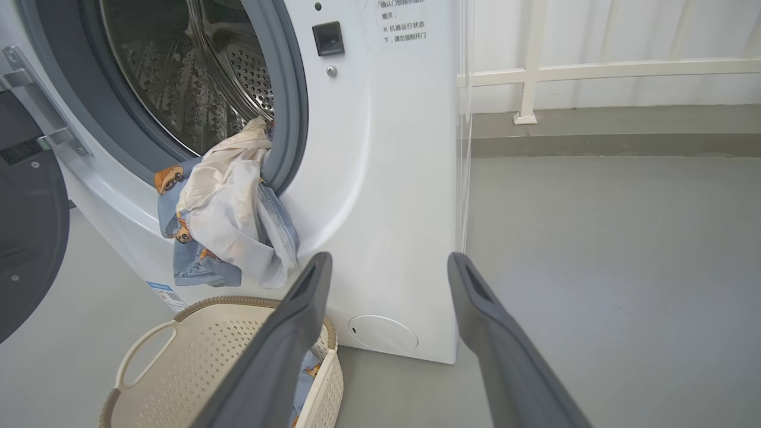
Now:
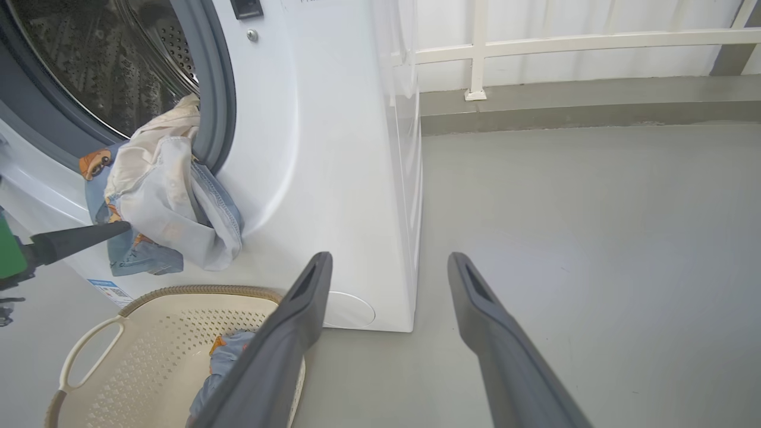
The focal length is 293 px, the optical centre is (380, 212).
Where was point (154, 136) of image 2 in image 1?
[224, 156]
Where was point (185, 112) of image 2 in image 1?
[253, 134]
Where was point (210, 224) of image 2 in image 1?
[270, 244]
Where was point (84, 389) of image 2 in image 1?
[136, 389]
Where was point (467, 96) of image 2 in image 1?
[517, 120]
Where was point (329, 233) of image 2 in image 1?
[381, 257]
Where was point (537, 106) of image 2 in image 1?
[592, 132]
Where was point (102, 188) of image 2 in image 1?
[174, 203]
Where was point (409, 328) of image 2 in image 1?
[451, 360]
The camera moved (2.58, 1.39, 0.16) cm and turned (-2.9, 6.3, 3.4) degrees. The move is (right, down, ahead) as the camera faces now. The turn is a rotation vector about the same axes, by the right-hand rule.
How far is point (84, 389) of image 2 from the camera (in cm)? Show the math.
In image 1: (136, 389)
Lens distortion: too large to triangulate
Depth by eye ≈ 34.9 cm
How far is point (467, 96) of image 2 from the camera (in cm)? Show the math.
In image 1: (517, 120)
Lens distortion: small
With the camera's turn undone = (517, 120) rotated by (2.9, -6.3, -3.4) degrees = (476, 101)
Parallax in x = 476 - 467 = 9 px, too small to triangulate
Depth by eye ≈ 92.8 cm
